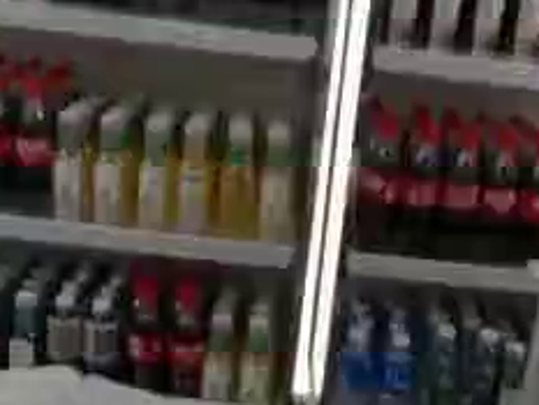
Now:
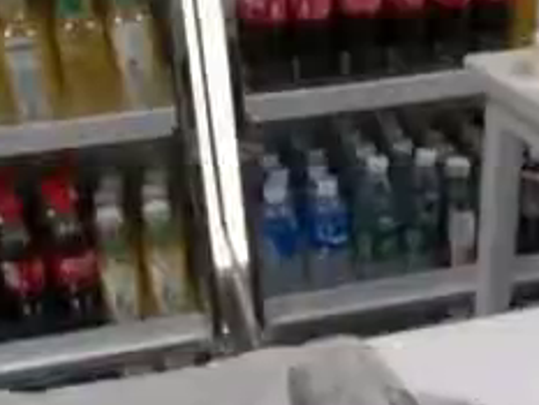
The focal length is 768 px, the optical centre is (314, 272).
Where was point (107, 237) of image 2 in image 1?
[216, 336]
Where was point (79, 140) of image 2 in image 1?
[215, 255]
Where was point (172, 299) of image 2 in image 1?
[254, 398]
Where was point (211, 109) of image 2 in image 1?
[322, 256]
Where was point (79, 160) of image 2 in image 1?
[209, 273]
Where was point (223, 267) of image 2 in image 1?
[300, 392]
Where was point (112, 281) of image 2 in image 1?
[210, 372]
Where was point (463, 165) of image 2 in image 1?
[519, 350]
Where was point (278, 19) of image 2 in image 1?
[390, 199]
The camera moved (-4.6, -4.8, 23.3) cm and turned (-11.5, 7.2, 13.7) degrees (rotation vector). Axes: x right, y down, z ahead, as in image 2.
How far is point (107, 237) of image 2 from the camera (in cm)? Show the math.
Same point in image 1: (216, 336)
Lens distortion: small
With the camera's turn undone = (216, 336) rotated by (11.5, -7.2, -13.7) degrees = (116, 216)
Parallax in y = 216 − 237 = -21 px
Pixels from centre = 216 − 272 = -56 px
Depth = (focal length × move down − pixels from centre × move ahead) ÷ parallax = (768 × (-4.8) − (-56) × 23.3) ÷ (-21) = (-3686.4 − (-1304.8)) ÷ (-21) = -2381.6 ÷ (-21) = 113.4 cm
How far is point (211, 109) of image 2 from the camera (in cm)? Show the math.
Same point in image 1: (322, 256)
Lens distortion: small
With the camera's turn undone = (322, 256) rotated by (11.5, -7.2, -13.7) degrees = (202, 110)
Parallax in x = 202 − 211 = -9 px, too small to triangulate
Estimated depth ≈ 98.2 cm
